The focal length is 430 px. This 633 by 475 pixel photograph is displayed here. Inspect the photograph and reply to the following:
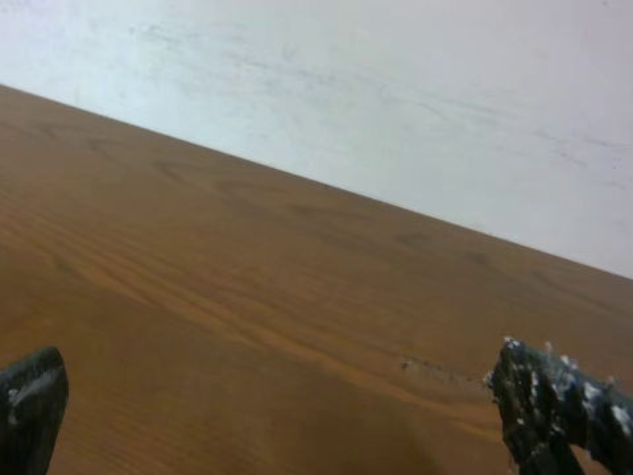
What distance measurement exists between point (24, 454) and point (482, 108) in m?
0.552

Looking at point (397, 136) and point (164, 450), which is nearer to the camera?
point (164, 450)

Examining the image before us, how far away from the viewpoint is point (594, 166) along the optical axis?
53.5 centimetres

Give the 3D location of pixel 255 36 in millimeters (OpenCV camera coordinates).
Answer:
(-80, -259, 543)

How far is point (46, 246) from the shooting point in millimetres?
361

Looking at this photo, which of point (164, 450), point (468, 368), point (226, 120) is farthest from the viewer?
point (226, 120)

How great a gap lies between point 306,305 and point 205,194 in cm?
20.9

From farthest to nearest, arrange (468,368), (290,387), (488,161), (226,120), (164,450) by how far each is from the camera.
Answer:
(226,120) > (488,161) > (468,368) > (290,387) > (164,450)

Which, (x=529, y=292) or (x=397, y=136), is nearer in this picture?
(x=529, y=292)

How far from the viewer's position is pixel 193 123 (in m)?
0.614

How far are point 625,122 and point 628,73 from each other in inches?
2.06

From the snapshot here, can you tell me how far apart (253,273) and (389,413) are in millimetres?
172

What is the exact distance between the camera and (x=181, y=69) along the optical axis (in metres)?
0.583

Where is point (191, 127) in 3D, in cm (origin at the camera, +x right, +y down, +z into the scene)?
(-18.6, -16.3, 61.8)

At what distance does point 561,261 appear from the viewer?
58.1cm

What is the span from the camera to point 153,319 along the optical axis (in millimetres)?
322

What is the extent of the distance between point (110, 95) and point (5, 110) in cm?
15.1

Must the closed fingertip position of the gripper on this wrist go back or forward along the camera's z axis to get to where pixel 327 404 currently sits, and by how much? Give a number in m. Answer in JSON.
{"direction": "forward", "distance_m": 0.205}

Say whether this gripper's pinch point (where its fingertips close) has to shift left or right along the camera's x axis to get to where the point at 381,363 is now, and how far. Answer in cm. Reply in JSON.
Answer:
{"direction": "right", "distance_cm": 6.1}

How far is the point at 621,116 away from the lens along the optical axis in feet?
1.662

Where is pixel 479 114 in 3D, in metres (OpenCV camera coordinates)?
(0.192, -0.147, 0.532)

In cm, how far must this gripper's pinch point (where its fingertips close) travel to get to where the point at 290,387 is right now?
22.1

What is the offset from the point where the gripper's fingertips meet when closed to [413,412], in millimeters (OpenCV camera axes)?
(79, 90, 220)

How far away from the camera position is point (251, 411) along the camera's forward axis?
0.915 feet

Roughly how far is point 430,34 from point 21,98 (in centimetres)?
61.4

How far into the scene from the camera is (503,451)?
30.5 cm

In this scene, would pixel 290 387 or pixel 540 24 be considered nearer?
pixel 290 387
